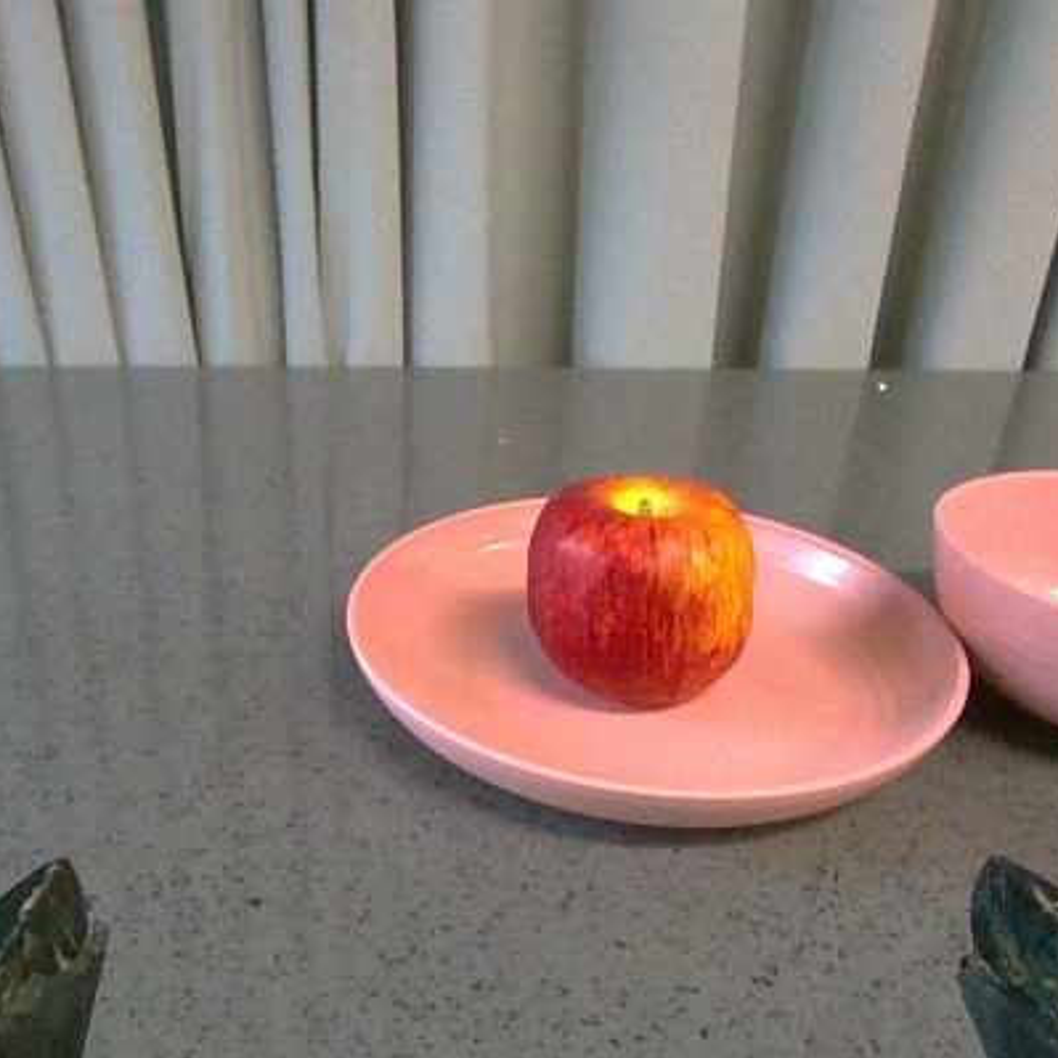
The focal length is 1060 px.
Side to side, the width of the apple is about 0.065 m.
